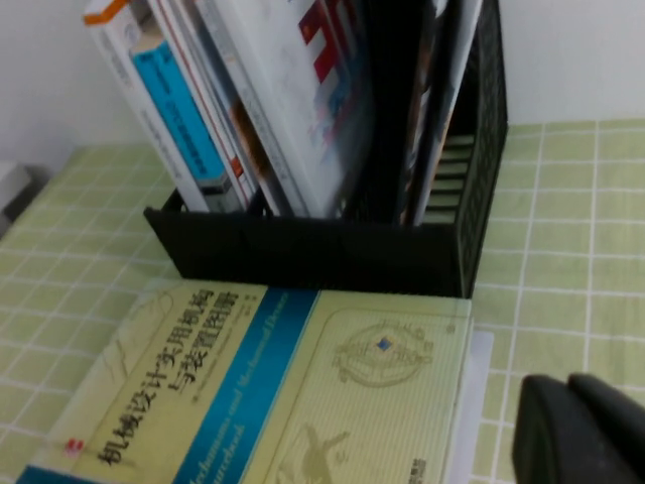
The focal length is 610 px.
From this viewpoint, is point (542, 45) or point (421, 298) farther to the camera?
point (542, 45)

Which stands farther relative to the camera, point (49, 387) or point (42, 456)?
point (49, 387)

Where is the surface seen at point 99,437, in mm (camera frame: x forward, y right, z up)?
(418, -147, -128)

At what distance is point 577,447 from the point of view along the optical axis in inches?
3.37

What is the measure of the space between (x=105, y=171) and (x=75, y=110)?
111 mm

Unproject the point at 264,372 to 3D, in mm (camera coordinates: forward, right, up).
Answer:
(418, -34, -85)

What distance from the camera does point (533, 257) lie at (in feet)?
1.640

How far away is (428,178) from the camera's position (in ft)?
1.413

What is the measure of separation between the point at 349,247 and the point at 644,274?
22.4 cm

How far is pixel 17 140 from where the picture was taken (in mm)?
948

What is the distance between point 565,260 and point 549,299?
0.044 m

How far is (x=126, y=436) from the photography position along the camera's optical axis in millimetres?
411

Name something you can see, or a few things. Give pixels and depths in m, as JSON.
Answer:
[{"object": "book", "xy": [303, 91], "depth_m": 0.468}]

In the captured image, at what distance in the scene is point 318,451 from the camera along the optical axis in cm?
36.5

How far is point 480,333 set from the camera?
0.459m

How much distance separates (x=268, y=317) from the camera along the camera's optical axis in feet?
1.493

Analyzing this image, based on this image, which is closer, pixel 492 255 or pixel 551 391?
pixel 551 391

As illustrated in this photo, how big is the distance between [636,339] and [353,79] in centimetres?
30.5
